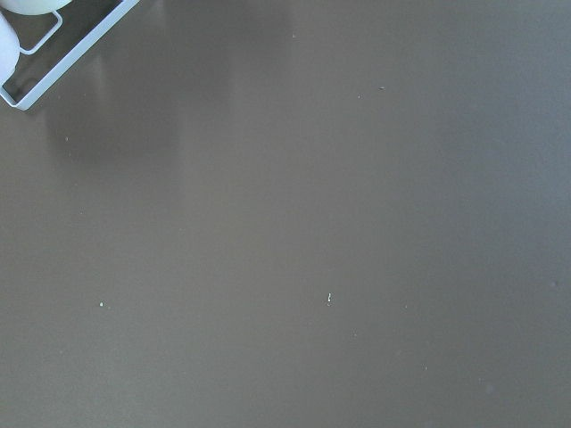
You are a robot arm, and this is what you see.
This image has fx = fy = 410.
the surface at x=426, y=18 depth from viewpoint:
36.5 centimetres
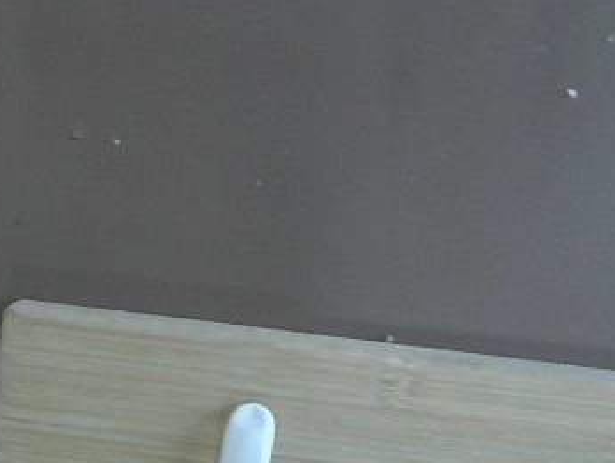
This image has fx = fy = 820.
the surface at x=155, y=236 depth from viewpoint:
30.8 centimetres
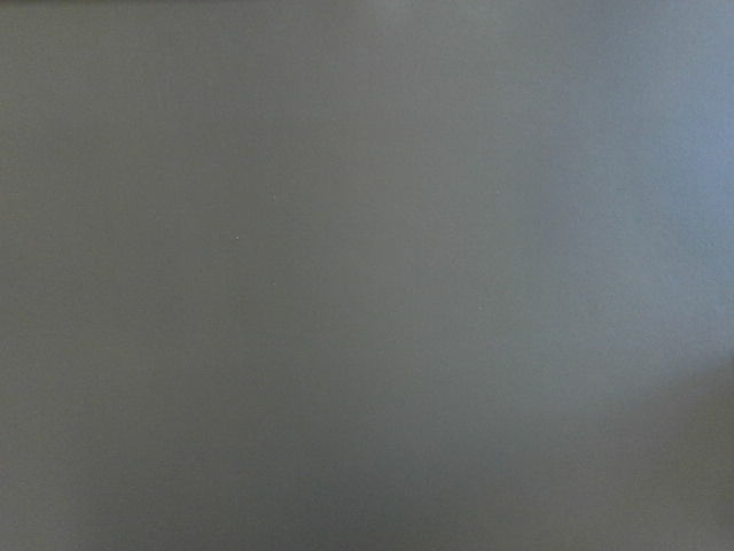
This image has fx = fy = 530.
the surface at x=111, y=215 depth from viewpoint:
34.5 centimetres
